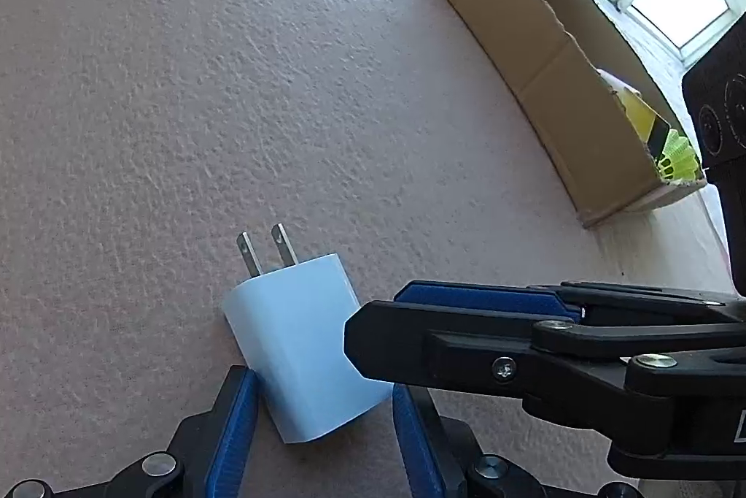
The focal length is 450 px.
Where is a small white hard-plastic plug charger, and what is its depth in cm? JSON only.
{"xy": [305, 351], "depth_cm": 11.9}
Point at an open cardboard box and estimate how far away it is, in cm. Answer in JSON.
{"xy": [542, 55], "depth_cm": 24.3}
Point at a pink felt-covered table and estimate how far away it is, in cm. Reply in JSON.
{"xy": [32, 128], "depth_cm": 13.0}
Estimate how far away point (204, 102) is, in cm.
16.5
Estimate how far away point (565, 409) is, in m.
0.072
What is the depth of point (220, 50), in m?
0.180
